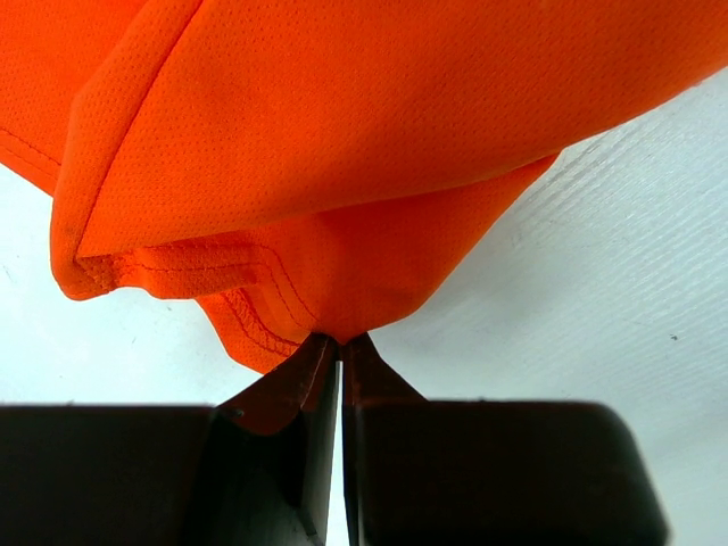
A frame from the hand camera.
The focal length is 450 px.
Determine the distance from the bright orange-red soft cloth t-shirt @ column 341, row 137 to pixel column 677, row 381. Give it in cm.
approximately 13.8 cm
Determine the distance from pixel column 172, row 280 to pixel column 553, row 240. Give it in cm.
approximately 11.0 cm
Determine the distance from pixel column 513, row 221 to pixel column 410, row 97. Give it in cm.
approximately 5.4 cm
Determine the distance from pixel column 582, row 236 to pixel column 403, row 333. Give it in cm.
approximately 6.6 cm
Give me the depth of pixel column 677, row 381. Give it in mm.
approximately 147 mm
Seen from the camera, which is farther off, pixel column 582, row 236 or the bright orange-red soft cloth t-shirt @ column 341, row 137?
pixel column 582, row 236
